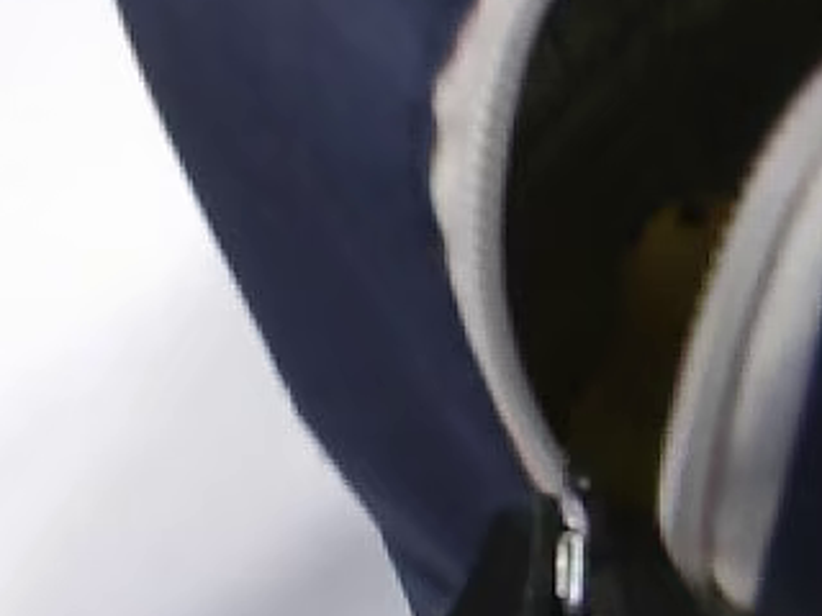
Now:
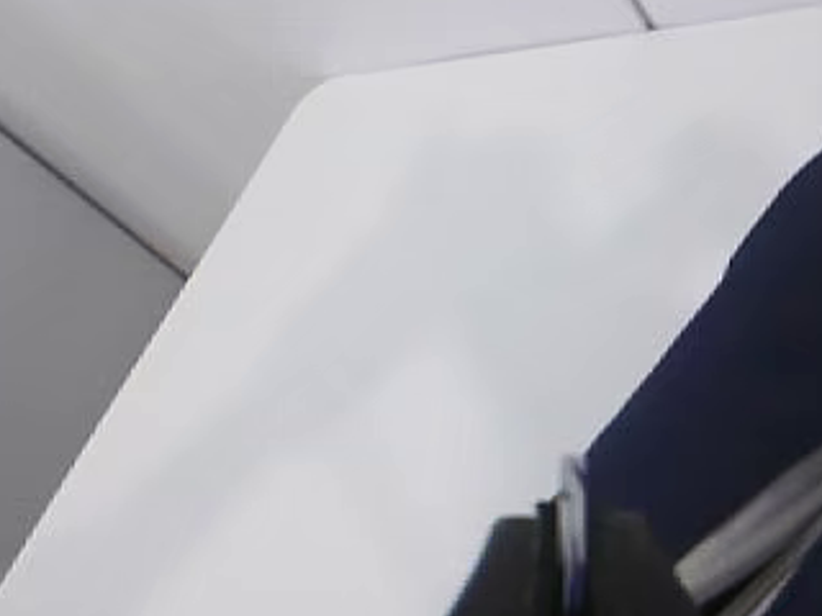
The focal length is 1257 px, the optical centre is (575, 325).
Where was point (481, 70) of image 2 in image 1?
out of view
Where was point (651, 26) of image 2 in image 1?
out of view
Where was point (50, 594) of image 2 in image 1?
out of view
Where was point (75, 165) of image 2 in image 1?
out of view
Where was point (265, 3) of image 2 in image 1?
out of view
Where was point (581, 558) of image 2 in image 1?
on the gripper
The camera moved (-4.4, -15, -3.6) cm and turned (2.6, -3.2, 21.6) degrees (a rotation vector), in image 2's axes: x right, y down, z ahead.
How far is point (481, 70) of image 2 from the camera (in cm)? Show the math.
Same point in image 1: out of view, so can't triangulate
Estimated depth ~ 72.4 cm
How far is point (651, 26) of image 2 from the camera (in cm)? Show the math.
Same point in image 1: out of view, so can't triangulate
Estimated depth ~ 65.7 cm
